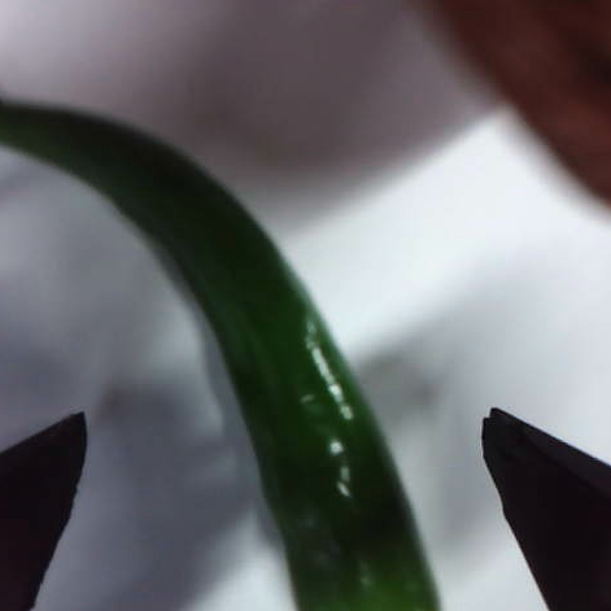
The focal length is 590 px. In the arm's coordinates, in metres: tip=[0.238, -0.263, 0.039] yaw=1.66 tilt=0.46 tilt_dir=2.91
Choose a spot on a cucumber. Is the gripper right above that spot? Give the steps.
Cucumber: at (278, 376)
Where the gripper would land: (287, 431)
Error right in the picture ≈ -0.004 m
Error up in the picture ≈ 0.012 m
Picture right, in the arm's axes = (cos(yaw), sin(yaw)) = (cos(1.66), sin(1.66)) = (-0.089, 0.996)
Picture up, in the arm's axes = (-sin(yaw), cos(yaw)) = (-0.996, -0.089)
Move = error right × picture right + error up × picture up = -0.004 × (-0.089, 0.996) + 0.012 × (-0.996, -0.089) = (-0.012, -0.005) m
Goal = tip + move = (0.238, -0.263) + (-0.012, -0.005) = (0.226, -0.268) m
Length of the move = √((-0.012)² + (-0.005)²) = 0.013 m
Lined up (within 0.02 m)? 0.013 < 0.02, so yes
